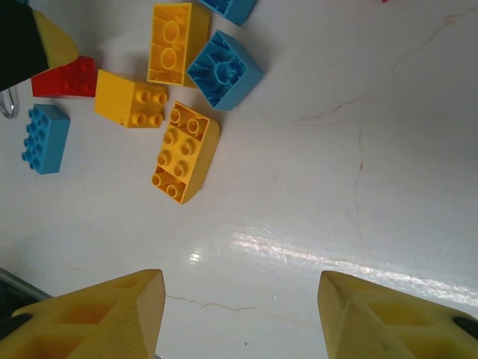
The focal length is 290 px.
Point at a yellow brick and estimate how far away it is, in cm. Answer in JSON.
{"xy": [133, 104], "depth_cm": 19.8}
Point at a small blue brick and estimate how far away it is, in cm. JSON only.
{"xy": [48, 127], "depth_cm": 27.4}
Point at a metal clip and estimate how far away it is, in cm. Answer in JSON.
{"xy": [10, 108], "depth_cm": 33.9}
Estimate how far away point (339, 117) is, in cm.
16.1
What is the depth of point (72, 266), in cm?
32.6
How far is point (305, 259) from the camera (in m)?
0.183
